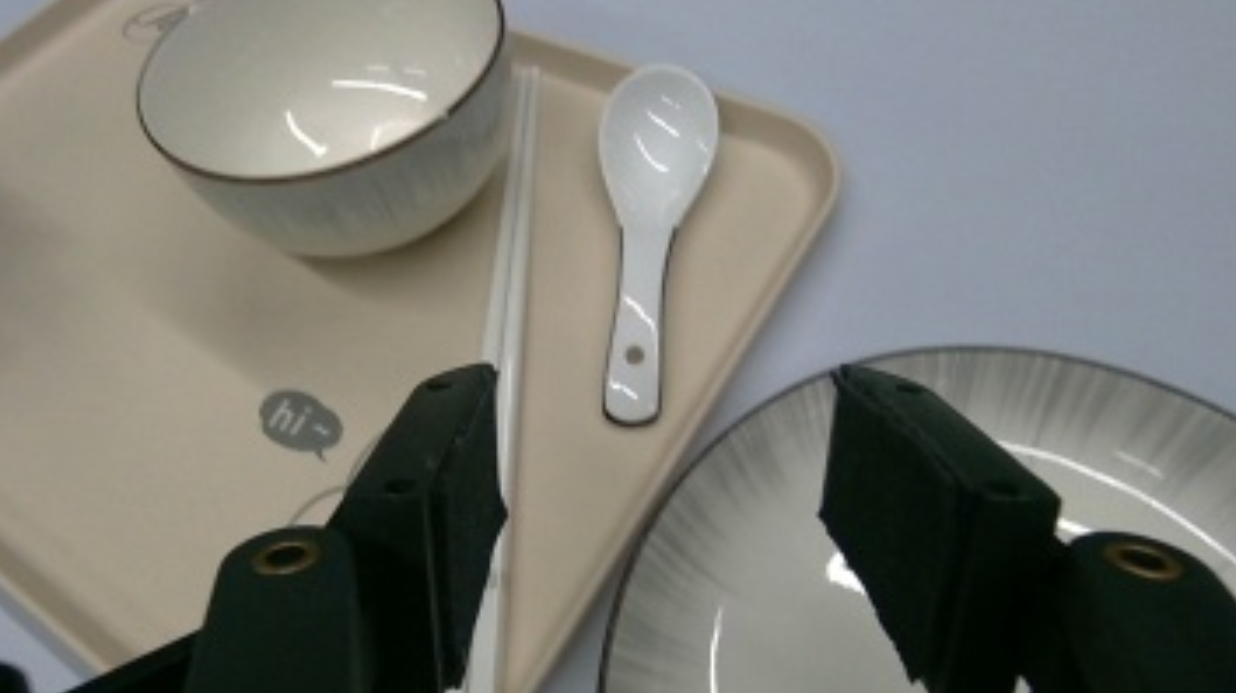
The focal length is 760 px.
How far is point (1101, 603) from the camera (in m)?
0.062
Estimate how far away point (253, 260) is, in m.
0.280
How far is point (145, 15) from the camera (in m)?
0.365
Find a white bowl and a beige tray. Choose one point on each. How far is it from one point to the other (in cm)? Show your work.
White bowl: at (323, 78), depth ≈ 27.8 cm
Beige tray: at (85, 330), depth ≈ 27.2 cm
Gap across the image ≈ 12.5 cm
Depth gap = 27.8 - 27.2 = 0.6 cm
Total distance = sqrt(gap across the image^2 + depth gap^2) = sqrt(12.5^2 + 0.6^2) = 12.5 cm
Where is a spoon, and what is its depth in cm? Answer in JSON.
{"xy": [656, 127], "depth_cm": 26.9}
